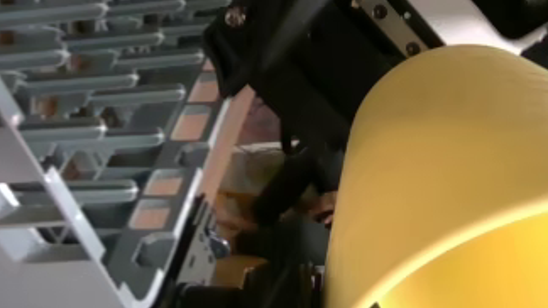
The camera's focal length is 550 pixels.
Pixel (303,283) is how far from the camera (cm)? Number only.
8.5
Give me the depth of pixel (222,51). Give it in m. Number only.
0.186
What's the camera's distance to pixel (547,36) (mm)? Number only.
188
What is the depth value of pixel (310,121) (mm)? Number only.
217
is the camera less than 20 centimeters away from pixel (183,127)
no
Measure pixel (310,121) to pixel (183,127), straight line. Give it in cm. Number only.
26.3
